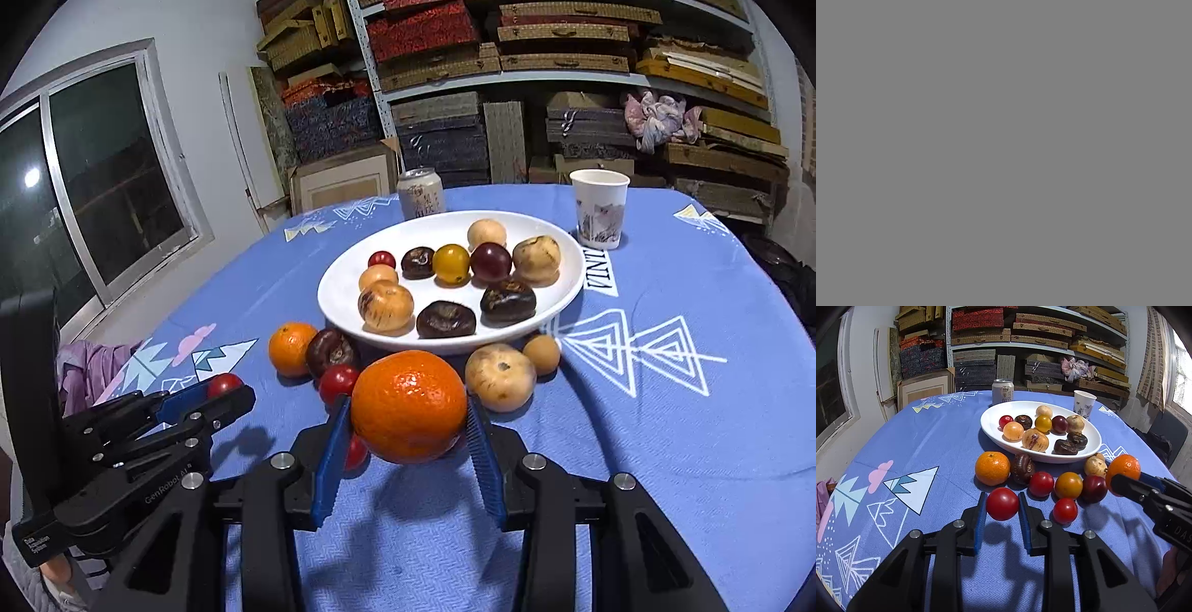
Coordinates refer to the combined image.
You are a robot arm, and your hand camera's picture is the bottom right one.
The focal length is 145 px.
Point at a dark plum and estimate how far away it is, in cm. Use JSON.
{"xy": [1094, 488], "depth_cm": 15.3}
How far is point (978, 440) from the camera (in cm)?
28.3
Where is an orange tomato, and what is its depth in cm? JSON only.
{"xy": [1068, 485], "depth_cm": 16.0}
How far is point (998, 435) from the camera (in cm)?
28.3
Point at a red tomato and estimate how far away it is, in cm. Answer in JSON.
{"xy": [1002, 504], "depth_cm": 10.6}
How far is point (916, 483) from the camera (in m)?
0.196
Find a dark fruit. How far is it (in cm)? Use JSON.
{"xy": [1023, 468], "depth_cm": 18.2}
